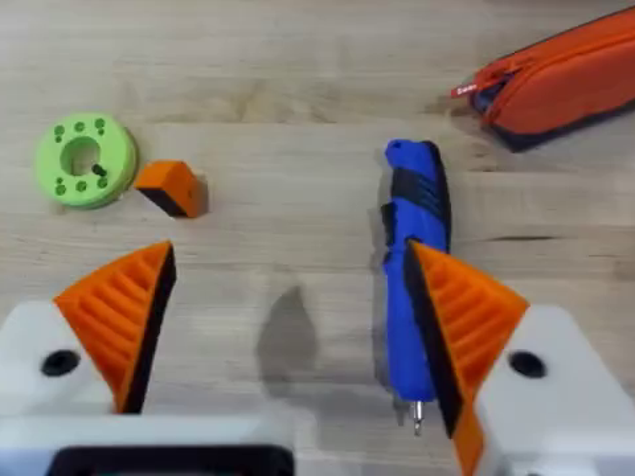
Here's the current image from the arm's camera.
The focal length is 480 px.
Is the lime-green disc nearer to the camera than the orange pencil case, or the other way round?
Options: the orange pencil case | the lime-green disc
the orange pencil case
